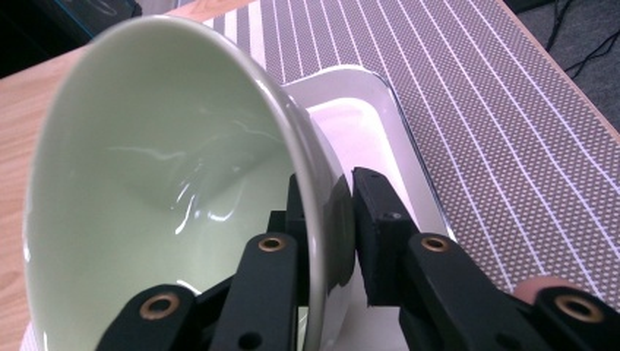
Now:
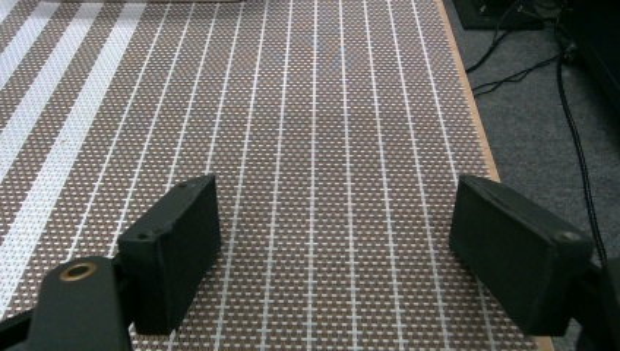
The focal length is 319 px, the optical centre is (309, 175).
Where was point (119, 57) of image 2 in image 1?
out of view
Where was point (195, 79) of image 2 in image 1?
out of view
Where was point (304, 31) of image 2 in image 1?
out of view
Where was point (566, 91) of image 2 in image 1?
out of view
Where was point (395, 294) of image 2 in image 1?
out of view
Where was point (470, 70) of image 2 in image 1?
hidden
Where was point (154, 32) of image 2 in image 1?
out of view
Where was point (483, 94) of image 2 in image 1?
hidden
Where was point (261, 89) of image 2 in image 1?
out of view
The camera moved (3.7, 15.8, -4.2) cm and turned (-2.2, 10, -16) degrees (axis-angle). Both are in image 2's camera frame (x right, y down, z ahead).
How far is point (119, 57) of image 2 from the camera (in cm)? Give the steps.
Same point in image 1: out of view, so can't triangulate
Depth ~ 14.6 cm
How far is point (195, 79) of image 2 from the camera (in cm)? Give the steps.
Same point in image 1: out of view, so can't triangulate
Depth ~ 13.9 cm
